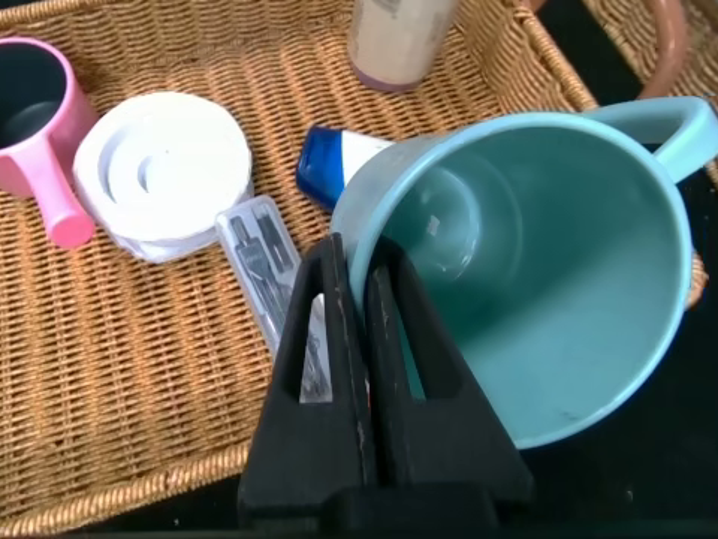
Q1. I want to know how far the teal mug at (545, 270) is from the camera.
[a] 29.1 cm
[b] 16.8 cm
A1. b

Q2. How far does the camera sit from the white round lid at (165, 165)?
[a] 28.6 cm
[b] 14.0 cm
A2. a

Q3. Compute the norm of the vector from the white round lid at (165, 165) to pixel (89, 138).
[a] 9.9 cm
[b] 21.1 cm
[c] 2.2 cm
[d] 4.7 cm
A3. d

